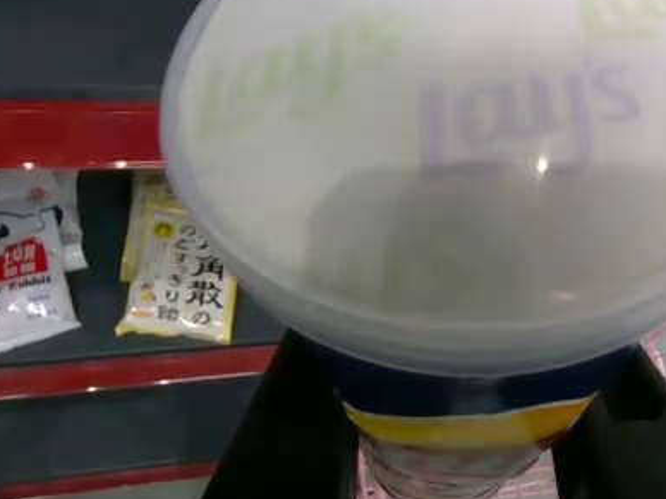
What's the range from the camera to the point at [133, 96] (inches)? 13.9 inches
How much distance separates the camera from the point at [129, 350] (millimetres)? 699 millimetres
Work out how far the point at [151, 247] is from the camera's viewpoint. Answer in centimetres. 74.0 centimetres
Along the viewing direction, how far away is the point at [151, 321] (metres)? 0.702 metres
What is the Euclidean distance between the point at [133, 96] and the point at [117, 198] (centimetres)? 48.4 centimetres
